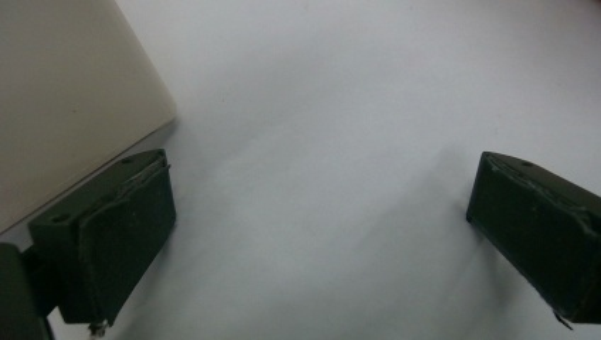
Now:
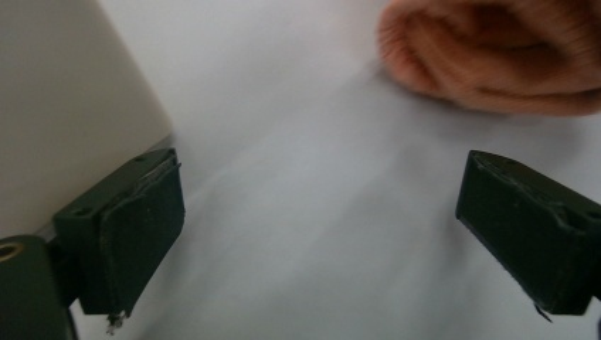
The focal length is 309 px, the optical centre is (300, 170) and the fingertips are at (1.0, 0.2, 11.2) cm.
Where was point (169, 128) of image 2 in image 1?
[172, 112]
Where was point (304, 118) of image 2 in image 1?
[320, 106]
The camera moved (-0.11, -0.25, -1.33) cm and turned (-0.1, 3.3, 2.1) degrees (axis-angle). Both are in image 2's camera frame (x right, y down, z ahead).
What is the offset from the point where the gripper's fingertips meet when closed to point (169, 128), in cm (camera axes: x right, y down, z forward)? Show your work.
Match in image 1: (172, 112)
Lens distortion: small
Without the rotation = (172, 112) rotated by (0.1, -3.3, -2.1) degrees = (148, 115)
Shift in x = 148 - 169 = -21 px
Pixels from centre = 148 - 300 = -152 px
Depth = (focal length × move right - pixels from centre × move ahead) / shift = (309 × (-0.11) - (-152) × (-1.33)) / (-21) = (-33.99 - 202.16) / (-21) = -236.15 / (-21) = 11.2 cm
Right of the camera = (x - centre x) × depth / focal length = (169 - 300) × 11.2 / 309 = -4.7 cm
Down from the camera = (y - centre y) × depth / focal length = (128 - 170) × 11.2 / 309 = -1.5 cm
Offset = (right, down, depth) - fingertips = (-4.7, -1.5, 11.2) - (1.0, 0.2, 11.2) = (-5.7, -1.7, 0.0) cm
Would closing now pinch that exact spot? no
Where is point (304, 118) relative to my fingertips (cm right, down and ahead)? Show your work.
Match in image 1: (320, 106)
Lens distortion: small
Without the rotation = (320, 106) rotated by (0.1, -3.3, -2.1) degrees = (300, 105)
Shift in y = 105 - 118 = -13 px
Pixels from centre = 105 - 170 = -65 px
Depth = (focal length × move down - pixels from centre × move ahead) / shift = (309 × (-0.25) - (-65) × (-1.33)) / (-13) = (-77.25 - 86.45) / (-13) = -163.7 / (-13) = 12.6 cm
Right of the camera = (x - centre x) × depth / focal length = (304 - 300) × 12.6 / 309 = 0.2 cm
Down from the camera = (y - centre y) × depth / focal length = (118 - 170) × 12.6 / 309 = -2.1 cm
Offset = (right, down, depth) - fingertips = (0.2, -2.1, 12.6) - (1.0, 0.2, 11.2) = (-0.8, -2.3, 1.4) cm
Would closing now pinch that exact spot? no
